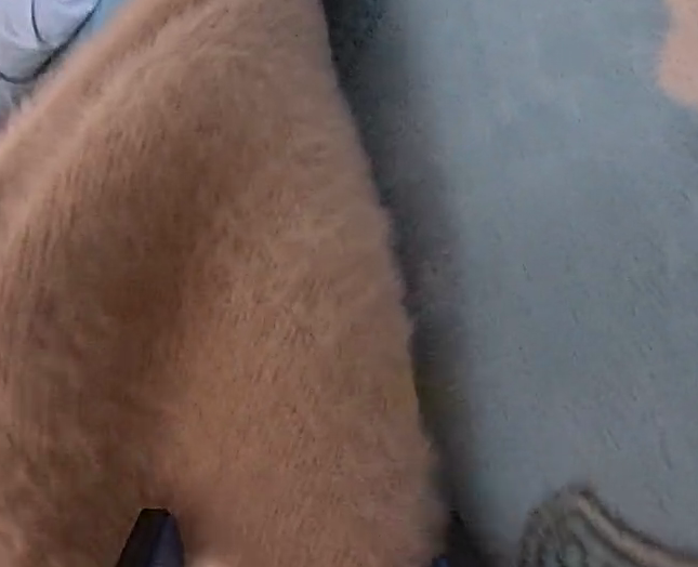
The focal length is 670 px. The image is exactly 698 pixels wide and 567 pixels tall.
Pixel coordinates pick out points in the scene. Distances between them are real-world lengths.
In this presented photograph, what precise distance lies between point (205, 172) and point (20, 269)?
37mm

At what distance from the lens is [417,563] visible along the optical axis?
0.097m

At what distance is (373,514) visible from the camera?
9.8 cm

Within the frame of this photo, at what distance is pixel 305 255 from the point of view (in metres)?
0.113

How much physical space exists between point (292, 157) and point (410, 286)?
0.124ft

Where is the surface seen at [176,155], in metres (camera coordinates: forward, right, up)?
(0.116, -0.031, 0.024)

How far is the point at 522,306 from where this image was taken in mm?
113

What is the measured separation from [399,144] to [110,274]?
0.074m

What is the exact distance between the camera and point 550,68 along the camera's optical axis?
115 mm

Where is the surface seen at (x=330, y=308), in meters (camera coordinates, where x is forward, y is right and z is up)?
(0.110, -0.003, -0.004)

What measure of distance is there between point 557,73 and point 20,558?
127 millimetres

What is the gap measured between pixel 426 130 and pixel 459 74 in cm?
1.5

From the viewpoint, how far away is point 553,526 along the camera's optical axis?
0.098m

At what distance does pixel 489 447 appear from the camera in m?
0.113

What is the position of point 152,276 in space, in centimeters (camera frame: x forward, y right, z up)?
(11.2, -3.4, 0.2)

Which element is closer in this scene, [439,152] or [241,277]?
[241,277]

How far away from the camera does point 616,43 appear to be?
10.2cm

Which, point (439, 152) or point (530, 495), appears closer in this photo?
point (530, 495)

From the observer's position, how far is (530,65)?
0.119 metres

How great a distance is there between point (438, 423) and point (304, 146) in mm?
58

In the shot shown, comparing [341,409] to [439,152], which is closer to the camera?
[341,409]
